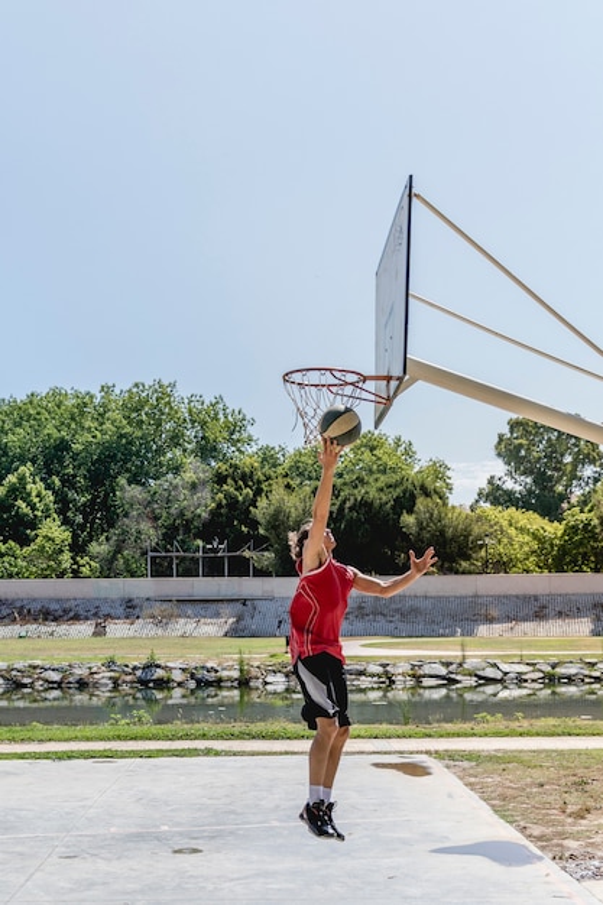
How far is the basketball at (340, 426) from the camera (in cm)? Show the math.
Edges: (318, 426), (361, 426)
Real span ≈ 30.3 cm
Span in pixels = 361 - 318 = 43 px
Focal length ≈ 1140 px
Distance = focal length * real span / span in pixels = 1140 * 30.3 / 43 = 803.3 cm
